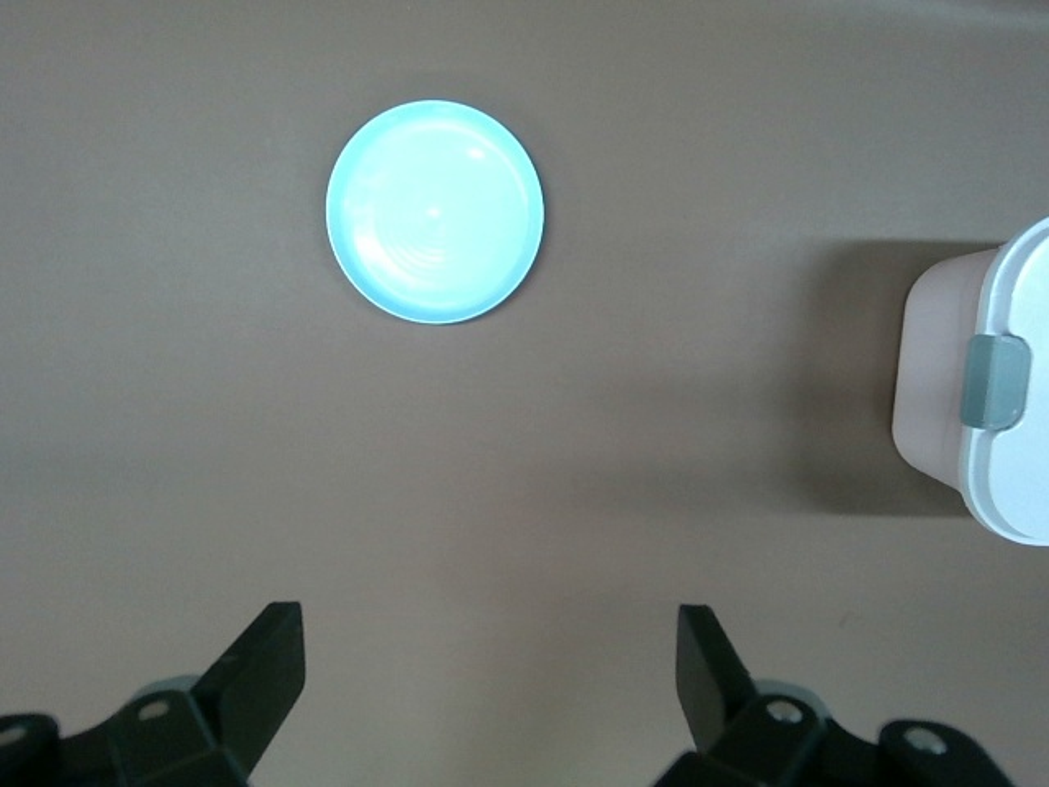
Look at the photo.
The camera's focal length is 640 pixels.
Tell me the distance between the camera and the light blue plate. About 54.9 cm.
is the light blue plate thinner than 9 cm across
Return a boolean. False
